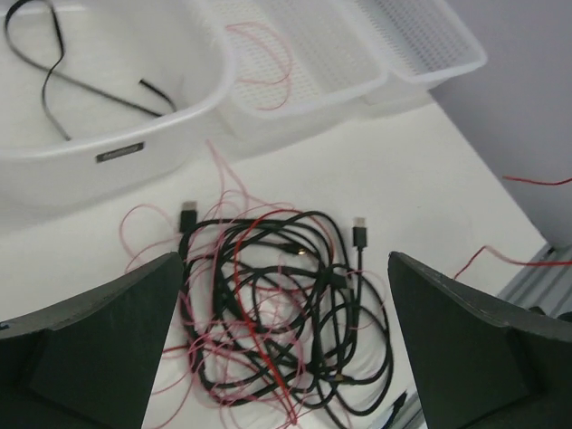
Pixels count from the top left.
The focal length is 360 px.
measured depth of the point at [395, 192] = 57.2 cm
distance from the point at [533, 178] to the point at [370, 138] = 35.6 cm
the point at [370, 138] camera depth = 60.6 cm
